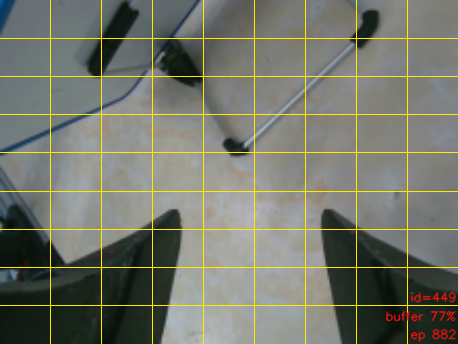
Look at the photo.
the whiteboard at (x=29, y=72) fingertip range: 0.139 m.
